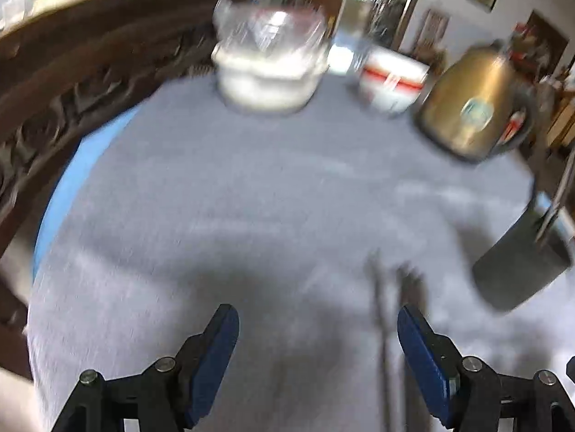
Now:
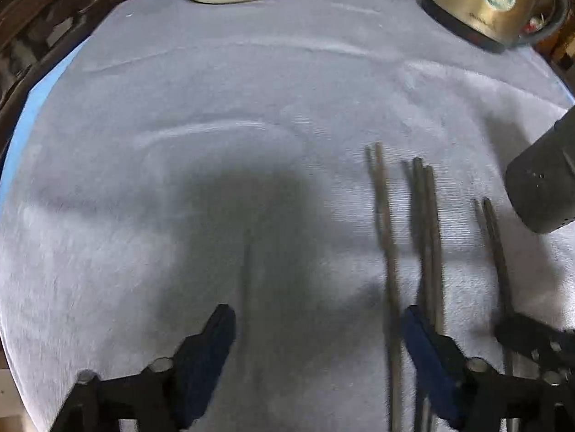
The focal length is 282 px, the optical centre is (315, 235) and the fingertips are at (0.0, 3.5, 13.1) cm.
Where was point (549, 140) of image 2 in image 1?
[503, 243]
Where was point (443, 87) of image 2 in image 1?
[426, 204]
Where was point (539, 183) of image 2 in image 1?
[498, 274]
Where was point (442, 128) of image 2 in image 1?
[423, 239]
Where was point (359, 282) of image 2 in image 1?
[359, 345]
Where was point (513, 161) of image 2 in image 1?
[478, 261]
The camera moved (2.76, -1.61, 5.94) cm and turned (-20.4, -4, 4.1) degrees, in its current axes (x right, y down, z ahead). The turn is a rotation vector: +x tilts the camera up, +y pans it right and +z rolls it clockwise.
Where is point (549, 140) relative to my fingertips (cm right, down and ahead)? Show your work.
Same point in image 1: (503, 243)
Lens distortion: too large to triangulate
Estimated depth ~ 13.7 cm
Right of the camera ~ 16.3 cm
Down from the camera ~ -6.6 cm
Offset = (right, down, depth) - fingertips = (16.3, -6.6, 13.7) - (0.0, 3.5, 13.1) = (16.3, -10.1, 0.6) cm
Would the fingertips close on that exact spot? no
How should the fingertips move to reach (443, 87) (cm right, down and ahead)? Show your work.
Same point in image 1: (426, 204)
Lens distortion: too large to triangulate
Estimated depth ~ 21.6 cm
Right of the camera ~ 11.9 cm
Down from the camera ~ -13.7 cm
Offset = (right, down, depth) - fingertips = (11.9, -13.7, 21.6) - (0.0, 3.5, 13.1) = (11.9, -17.2, 8.5) cm
Would the fingertips close on that exact spot? no
